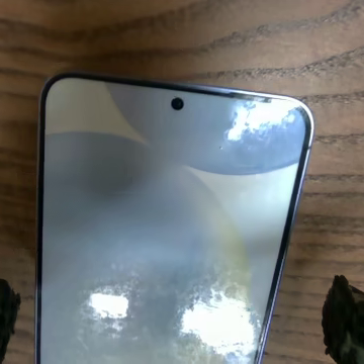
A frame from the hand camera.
Query: Estimate the straight-line distance from the gripper tips to the phone at <169, 212>. I need it in m. Round it. Just the number.
Result: 0.03
